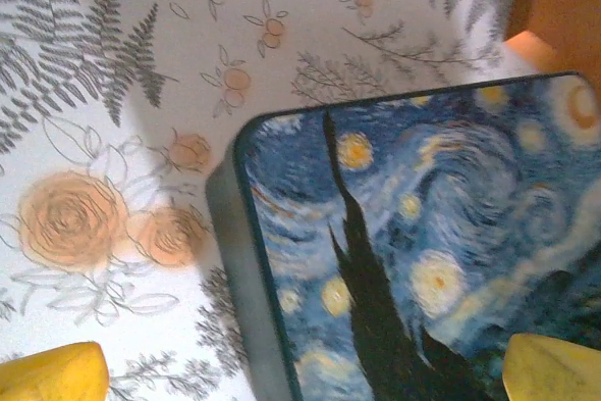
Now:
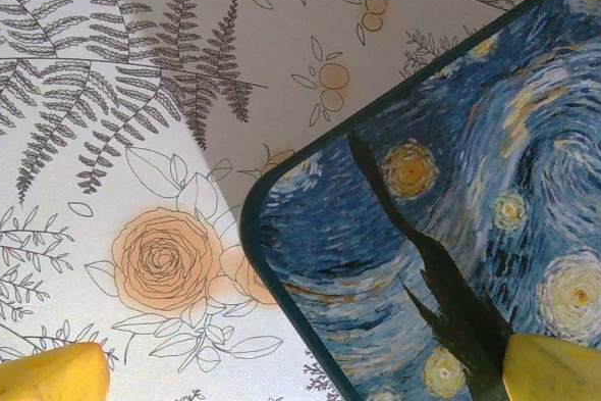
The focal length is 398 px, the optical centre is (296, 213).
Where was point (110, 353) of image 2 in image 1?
[7, 303]
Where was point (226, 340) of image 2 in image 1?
[125, 295]
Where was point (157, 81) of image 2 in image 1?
[78, 62]
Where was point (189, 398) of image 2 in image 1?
hidden
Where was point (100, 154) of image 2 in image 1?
[16, 119]
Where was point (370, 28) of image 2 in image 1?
[269, 45]
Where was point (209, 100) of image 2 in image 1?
[125, 85]
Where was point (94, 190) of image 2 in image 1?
[7, 150]
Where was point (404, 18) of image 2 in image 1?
[297, 42]
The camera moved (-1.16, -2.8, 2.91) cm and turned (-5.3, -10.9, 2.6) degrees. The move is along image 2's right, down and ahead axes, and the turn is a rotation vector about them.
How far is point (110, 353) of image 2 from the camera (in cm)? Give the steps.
Same point in image 1: (7, 303)
Lens distortion: small
Without the rotation = (7, 303) rotated by (5.3, 10.9, -2.6) degrees = (116, 267)
Shift in y = 267 - 353 = -86 px
Pixels from centre = 267 - 213 = 54 px
Depth = (focal length · move down - pixels from centre · move ahead) / shift = (398 · (-2.8) - 54 · 2.91) / (-86) = (-1114.4 - 157.14) / (-86) = -1271.54 / (-86) = 14.8 cm
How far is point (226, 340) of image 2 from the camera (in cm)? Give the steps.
Same point in image 1: (125, 295)
Lens distortion: small
Without the rotation = (125, 295) rotated by (5.3, 10.9, -2.6) degrees = (213, 259)
Shift in y = 259 - 340 = -81 px
Pixels from centre = 259 - 213 = 46 px
Depth = (focal length · move down - pixels from centre · move ahead) / shift = (398 · (-2.8) - 46 · 2.91) / (-81) = (-1114.4 - 133.86) / (-81) = -1248.26 / (-81) = 15.4 cm
